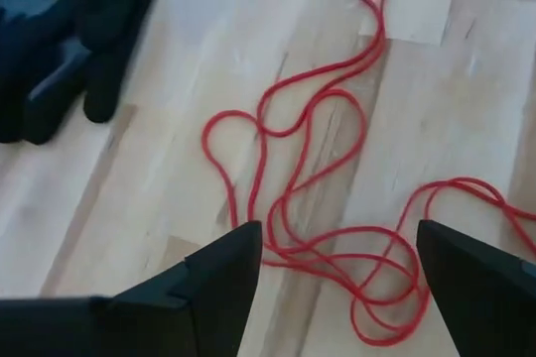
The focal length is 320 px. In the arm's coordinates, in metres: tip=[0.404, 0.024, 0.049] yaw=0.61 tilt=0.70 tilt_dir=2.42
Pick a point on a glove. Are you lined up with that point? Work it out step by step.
Glove: pixel (87, 29)
Going straight down, the gripper lands at: (354, 251)
Offset right in the picture: about -0.154 m
Offset up in the picture: about 0.136 m
Picture right, in the arm's axes = (cos(yaw), sin(yaw)) = (cos(0.61), sin(0.61)) = (0.820, 0.573)
Picture up, in the arm's axes = (-sin(yaw), cos(yaw)) = (-0.573, 0.820)
Move = offset right * picture right + offset up * picture up = -0.154 * (0.820, 0.573) + 0.136 * (-0.573, 0.820) = (-0.204, 0.023) m
Target = tip + move = (0.404, 0.024) + (-0.204, 0.023) = (0.200, 0.047) m
Length of the move = sqrt((-0.204)^2 + 0.023^2) = 0.205 m
Lined up (within 0.02 m)? 0.205 >= 0.02, so no
